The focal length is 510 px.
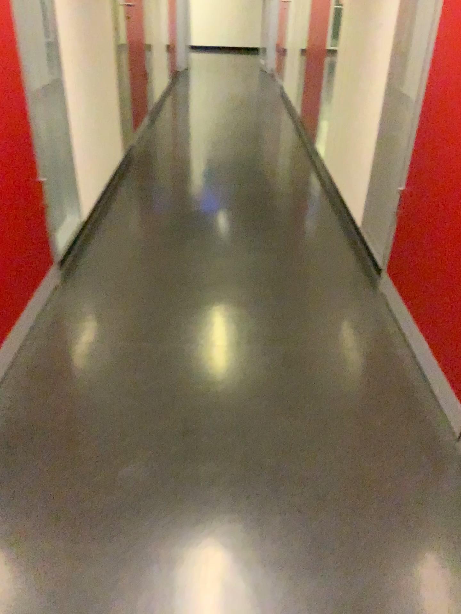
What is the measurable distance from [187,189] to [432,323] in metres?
2.17

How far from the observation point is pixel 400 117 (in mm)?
2184

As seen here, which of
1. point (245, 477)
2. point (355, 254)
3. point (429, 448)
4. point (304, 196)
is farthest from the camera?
point (304, 196)

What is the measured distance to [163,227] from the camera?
298 cm

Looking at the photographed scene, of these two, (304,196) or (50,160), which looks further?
(304,196)

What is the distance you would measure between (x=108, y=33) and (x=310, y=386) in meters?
2.63

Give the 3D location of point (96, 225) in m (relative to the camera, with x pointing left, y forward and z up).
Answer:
(0.77, 2.97, 0.43)

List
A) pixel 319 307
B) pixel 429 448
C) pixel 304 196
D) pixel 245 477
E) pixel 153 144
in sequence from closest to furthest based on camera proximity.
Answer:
pixel 245 477, pixel 429 448, pixel 319 307, pixel 304 196, pixel 153 144

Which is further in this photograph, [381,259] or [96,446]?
[381,259]

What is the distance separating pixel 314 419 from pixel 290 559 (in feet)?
1.63

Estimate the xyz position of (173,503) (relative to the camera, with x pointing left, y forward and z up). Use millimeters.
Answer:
(152, 1375, -545)

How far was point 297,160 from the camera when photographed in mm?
4113

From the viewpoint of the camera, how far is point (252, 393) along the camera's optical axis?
1770 mm

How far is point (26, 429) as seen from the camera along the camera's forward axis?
1604 mm

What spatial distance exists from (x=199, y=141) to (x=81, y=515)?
3834 millimetres

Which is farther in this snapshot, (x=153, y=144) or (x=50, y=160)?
(x=153, y=144)

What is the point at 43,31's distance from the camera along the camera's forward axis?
231 cm

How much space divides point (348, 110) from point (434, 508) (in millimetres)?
2396

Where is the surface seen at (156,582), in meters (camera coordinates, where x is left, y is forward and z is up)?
(0.17, 1.19, -0.66)

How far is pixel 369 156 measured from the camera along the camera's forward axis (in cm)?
261

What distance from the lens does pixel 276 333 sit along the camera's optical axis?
209 cm

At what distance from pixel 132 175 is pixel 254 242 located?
1379mm

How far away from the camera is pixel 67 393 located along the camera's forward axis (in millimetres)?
1743
